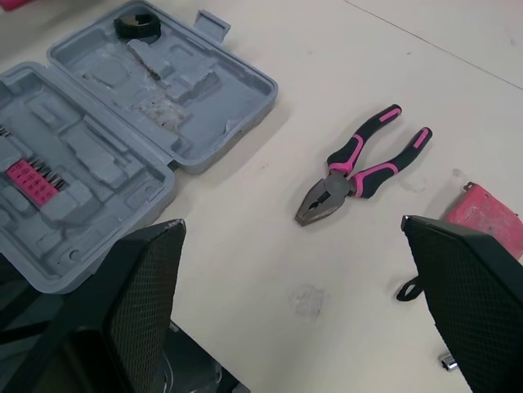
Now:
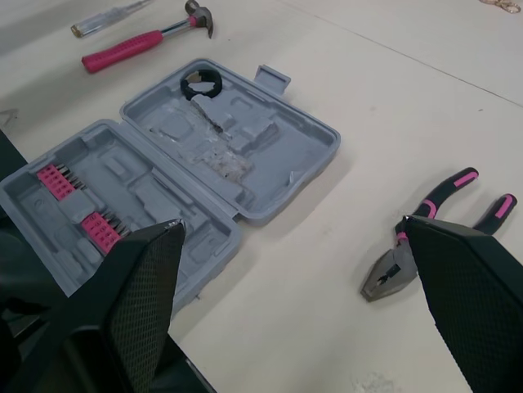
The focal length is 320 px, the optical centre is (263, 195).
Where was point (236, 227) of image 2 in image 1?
[171, 173]
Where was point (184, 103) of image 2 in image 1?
[120, 48]
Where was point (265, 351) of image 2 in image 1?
[199, 288]
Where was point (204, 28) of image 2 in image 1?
out of view
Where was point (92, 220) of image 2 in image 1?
[19, 168]
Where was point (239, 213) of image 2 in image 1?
[173, 160]
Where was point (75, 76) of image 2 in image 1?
out of view
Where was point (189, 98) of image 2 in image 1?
[124, 43]
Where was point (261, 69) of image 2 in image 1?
[200, 14]
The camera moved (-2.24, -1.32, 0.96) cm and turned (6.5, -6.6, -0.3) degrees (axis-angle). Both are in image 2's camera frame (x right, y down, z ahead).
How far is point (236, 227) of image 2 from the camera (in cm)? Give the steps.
Match in image 1: (171, 173)
Lens distortion: small
With the camera's turn undone = (171, 173) rotated by (-6.5, 6.6, 0.3) degrees = (210, 209)
Shift in x = 210 − 236 = -26 px
Pixels from centre = 210 − 263 = -53 px
Depth = (focal length × move right − pixels from centre × move ahead) / shift = (320 × (-2.24) − (-53) × 0.96) / (-26) = (-716.8 − (-50.88)) / (-26) = -665.92 / (-26) = 25.6 cm
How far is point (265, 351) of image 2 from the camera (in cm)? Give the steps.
Match in image 1: (199, 288)
Lens distortion: small
With the camera's turn undone = (199, 288) rotated by (-6.5, 6.6, 0.3) degrees = (234, 327)
Shift in x = 234 − 265 = -31 px
Pixels from centre = 234 − 263 = -29 px
Depth = (focal length × move right − pixels from centre × move ahead) / shift = (320 × (-2.24) − (-29) × 0.96) / (-31) = (-716.8 − (-27.84)) / (-31) = -688.96 / (-31) = 22.2 cm
